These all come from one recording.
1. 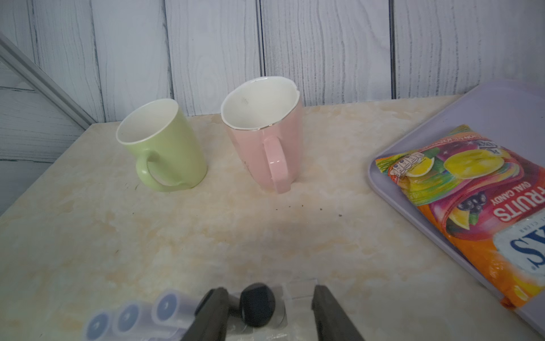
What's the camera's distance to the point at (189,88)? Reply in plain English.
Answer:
Measured from the camera, the point at (189,88) is 389 mm away.
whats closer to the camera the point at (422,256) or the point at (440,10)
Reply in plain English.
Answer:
Of the point at (422,256) and the point at (440,10), the camera is closer to the point at (422,256).
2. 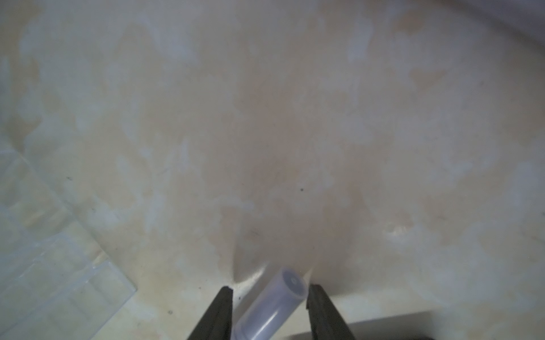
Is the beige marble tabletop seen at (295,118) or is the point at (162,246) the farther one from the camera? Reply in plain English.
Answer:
Of the beige marble tabletop seen at (295,118) and the point at (162,246), the one sitting further away is the point at (162,246).
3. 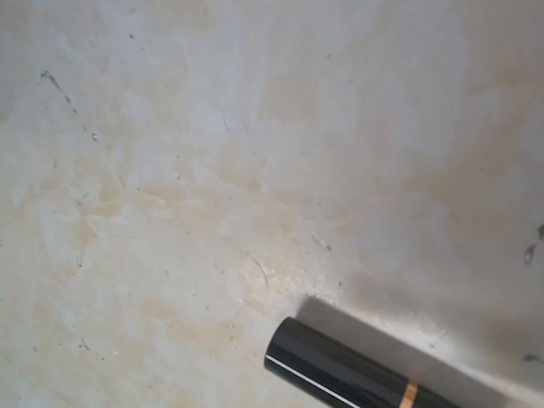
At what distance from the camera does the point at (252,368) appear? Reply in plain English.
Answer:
The camera sees the point at (252,368) at a depth of 150 mm.
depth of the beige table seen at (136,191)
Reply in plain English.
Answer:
The distance between the lens and the beige table seen at (136,191) is 160 mm.
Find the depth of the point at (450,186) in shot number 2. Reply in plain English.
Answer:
In camera coordinates, the point at (450,186) in shot number 2 has a depth of 76 mm.
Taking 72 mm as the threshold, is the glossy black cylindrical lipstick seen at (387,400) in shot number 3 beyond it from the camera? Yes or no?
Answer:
yes
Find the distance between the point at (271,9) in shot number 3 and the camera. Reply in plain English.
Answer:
The camera is separated from the point at (271,9) in shot number 3 by 116 mm.
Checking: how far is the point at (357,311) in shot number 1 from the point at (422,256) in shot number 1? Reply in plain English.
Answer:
The direct distance between the point at (357,311) in shot number 1 and the point at (422,256) in shot number 1 works out to 81 mm.
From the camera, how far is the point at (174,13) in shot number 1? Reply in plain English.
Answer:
Looking through the camera, the point at (174,13) in shot number 1 is about 304 mm away.
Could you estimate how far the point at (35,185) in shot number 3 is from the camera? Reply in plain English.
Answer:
From where the picture was taken, the point at (35,185) in shot number 3 is about 195 mm away.
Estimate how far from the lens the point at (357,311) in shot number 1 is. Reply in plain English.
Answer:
The camera sees the point at (357,311) in shot number 1 at a depth of 171 mm.
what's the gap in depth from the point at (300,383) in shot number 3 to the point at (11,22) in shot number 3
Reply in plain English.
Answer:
The point at (11,22) in shot number 3 is more remote from the camera than the point at (300,383) in shot number 3 by 56 mm.
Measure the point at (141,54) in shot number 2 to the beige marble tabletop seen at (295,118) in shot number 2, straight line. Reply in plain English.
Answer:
A straight line from the point at (141,54) in shot number 2 to the beige marble tabletop seen at (295,118) in shot number 2 would be 68 mm long.
